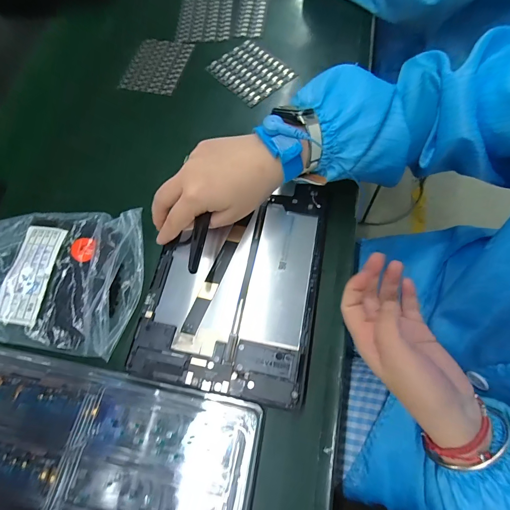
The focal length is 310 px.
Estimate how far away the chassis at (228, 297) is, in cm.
29.1
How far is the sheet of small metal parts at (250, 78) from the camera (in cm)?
42.4
